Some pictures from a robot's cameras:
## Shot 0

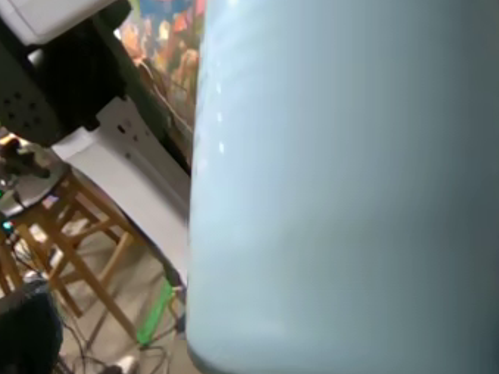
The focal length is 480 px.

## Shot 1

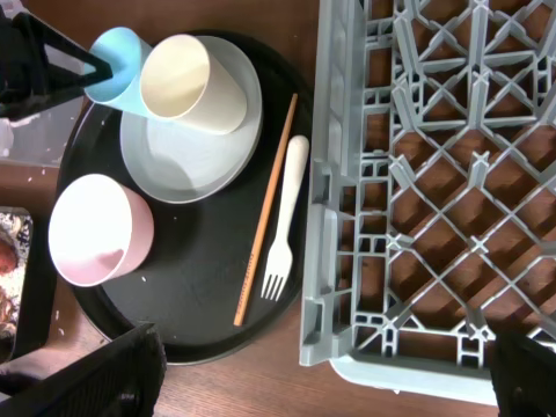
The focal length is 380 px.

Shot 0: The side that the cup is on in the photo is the right.
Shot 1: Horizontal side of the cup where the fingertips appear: right
